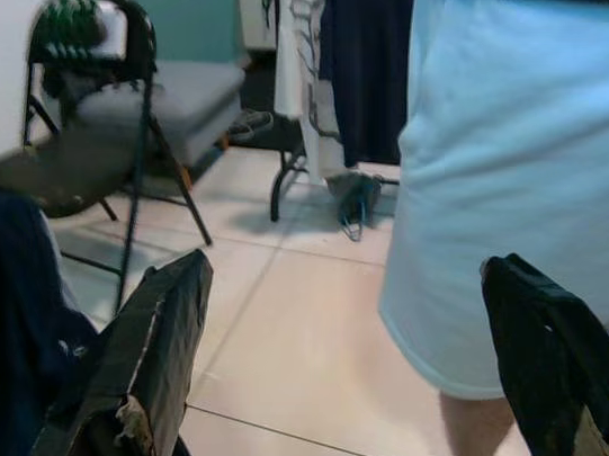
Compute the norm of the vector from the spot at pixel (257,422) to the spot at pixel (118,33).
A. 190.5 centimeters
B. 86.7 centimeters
B

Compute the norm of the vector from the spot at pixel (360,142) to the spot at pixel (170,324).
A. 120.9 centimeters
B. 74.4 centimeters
A

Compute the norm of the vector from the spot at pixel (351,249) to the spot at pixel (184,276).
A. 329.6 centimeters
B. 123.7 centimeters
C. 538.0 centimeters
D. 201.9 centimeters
B

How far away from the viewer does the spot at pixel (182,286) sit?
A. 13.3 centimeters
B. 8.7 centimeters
B

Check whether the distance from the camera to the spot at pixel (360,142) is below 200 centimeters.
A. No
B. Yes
B

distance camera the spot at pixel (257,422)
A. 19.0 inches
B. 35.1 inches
B

